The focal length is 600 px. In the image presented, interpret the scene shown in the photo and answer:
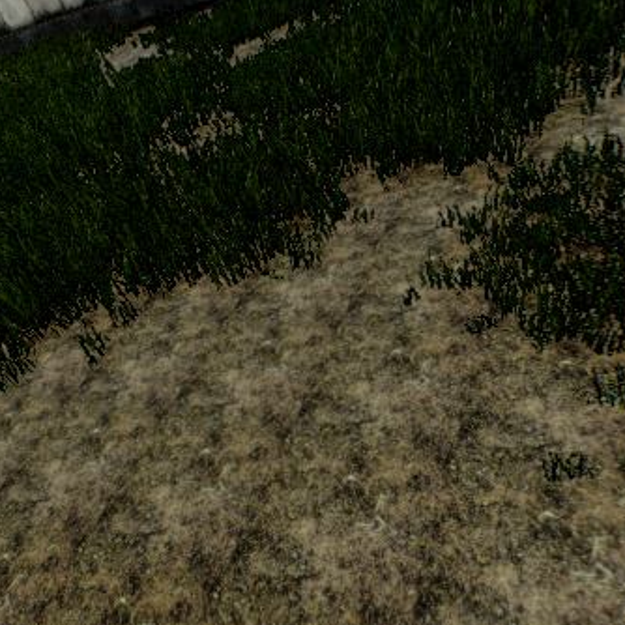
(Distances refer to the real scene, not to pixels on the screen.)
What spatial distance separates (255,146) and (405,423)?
3746 millimetres

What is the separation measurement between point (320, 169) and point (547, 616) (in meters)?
4.07

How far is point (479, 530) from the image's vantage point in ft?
9.70

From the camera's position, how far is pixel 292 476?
3.48m

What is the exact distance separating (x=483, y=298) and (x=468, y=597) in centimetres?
205

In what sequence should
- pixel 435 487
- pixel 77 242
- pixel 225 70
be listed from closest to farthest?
pixel 435 487
pixel 77 242
pixel 225 70

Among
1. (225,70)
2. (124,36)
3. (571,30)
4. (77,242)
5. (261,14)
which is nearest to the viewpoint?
(77,242)

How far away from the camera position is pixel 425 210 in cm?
522

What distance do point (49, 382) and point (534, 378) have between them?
12.2 feet

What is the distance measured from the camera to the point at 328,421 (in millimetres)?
3726

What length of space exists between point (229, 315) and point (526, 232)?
2310 mm

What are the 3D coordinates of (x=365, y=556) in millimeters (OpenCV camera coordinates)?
(255, 1222, 2997)

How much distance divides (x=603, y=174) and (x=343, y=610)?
384cm

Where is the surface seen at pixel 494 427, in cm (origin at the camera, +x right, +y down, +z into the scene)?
(99, 64, 338)

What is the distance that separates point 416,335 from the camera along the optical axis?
410cm

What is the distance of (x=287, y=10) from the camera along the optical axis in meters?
11.1

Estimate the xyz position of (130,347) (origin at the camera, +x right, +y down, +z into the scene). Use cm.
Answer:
(-155, 30, 492)

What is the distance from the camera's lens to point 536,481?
3.08 m

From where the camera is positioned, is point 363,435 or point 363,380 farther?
point 363,380

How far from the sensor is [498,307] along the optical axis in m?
4.09

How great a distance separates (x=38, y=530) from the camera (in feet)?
12.1

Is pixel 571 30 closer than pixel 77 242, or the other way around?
pixel 77 242

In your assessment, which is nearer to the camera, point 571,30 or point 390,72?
point 571,30
